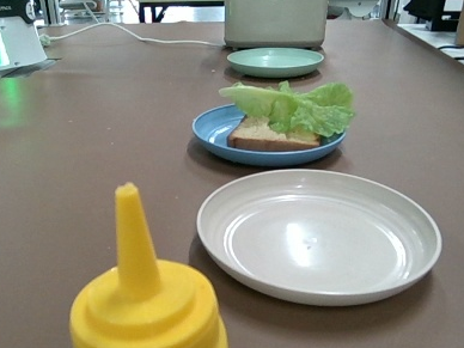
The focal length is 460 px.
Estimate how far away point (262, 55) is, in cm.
102.3
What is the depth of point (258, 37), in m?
1.13
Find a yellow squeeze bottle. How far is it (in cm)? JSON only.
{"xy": [148, 335], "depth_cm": 10.0}
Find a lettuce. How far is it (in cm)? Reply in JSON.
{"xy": [321, 111], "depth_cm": 57.9}
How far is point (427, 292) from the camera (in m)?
0.35
